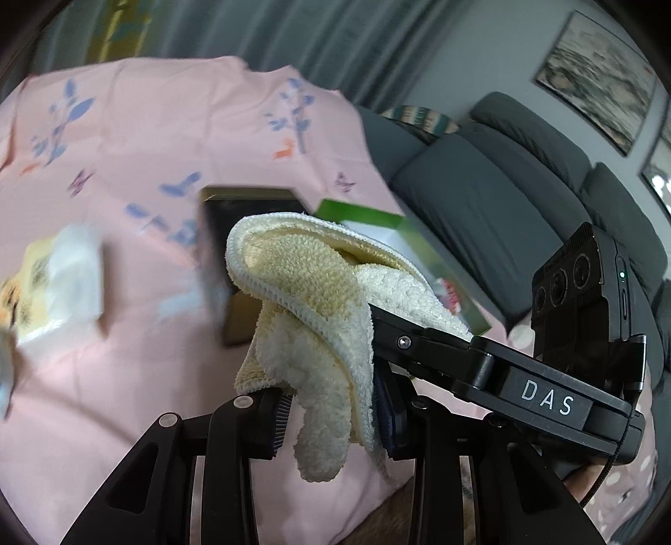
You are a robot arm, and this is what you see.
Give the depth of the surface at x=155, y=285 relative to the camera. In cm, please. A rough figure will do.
23 cm
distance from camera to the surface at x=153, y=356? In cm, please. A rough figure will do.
19 cm
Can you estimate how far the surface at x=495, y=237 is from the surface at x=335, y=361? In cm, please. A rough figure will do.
76 cm
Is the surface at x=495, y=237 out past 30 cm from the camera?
yes
